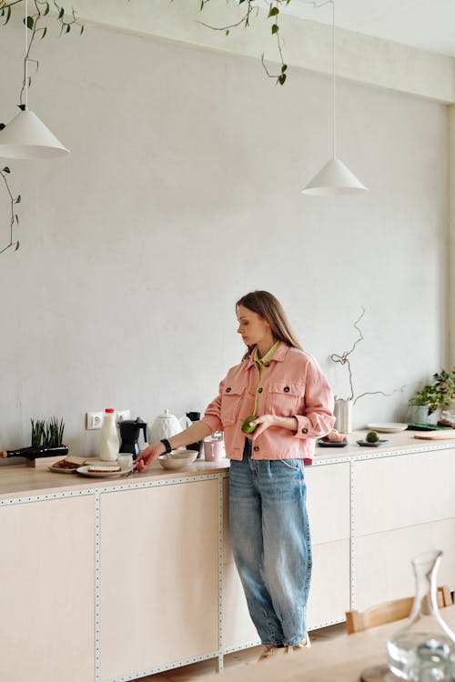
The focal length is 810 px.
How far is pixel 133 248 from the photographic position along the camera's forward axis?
371 cm

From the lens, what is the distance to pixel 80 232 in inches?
140

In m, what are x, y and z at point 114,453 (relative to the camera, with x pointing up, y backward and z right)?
(-0.47, -3.40, -0.48)

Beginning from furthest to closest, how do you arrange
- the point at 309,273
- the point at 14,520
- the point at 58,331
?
the point at 309,273
the point at 58,331
the point at 14,520

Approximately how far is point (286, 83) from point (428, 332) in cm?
172

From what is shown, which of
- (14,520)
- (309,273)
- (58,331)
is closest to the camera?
(14,520)

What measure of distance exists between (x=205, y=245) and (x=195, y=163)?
0.40 m

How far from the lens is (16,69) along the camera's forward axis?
11.1ft

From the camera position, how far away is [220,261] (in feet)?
13.1

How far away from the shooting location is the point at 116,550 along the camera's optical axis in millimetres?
3016

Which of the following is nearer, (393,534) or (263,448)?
(263,448)

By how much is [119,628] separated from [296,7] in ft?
10.0

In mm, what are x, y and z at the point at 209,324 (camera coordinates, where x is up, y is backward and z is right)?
(83, -3959, -87)

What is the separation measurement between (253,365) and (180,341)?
683mm

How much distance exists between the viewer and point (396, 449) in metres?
3.82

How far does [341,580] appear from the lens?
143 inches

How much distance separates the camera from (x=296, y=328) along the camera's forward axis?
4266 mm

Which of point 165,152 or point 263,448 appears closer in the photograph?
point 263,448

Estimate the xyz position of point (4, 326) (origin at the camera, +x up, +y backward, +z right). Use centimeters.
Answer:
(6, -336, -93)

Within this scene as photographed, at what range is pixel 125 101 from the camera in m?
3.69

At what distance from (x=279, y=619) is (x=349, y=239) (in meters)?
2.18

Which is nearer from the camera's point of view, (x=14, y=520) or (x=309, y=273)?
(x=14, y=520)

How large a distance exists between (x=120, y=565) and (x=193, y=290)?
1.42 metres
